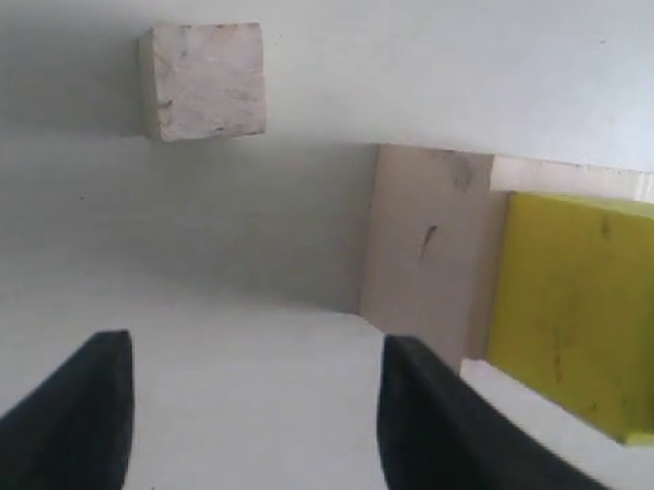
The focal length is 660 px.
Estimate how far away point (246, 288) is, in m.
0.290
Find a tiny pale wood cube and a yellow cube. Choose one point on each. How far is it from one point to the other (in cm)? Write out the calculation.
Tiny pale wood cube: pixel (201, 70), depth ~ 23.1 cm
Yellow cube: pixel (585, 293), depth ~ 19.4 cm
Gap in the image plane ~ 13.6 cm
Depth gap = 23.1 - 19.4 = 3.7 cm
Distance = sqrt(gap in the image plane**2 + depth gap**2) = sqrt(13.6**2 + 3.7**2) = 14.1 cm
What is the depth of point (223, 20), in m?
0.271
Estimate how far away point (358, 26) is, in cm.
29.0
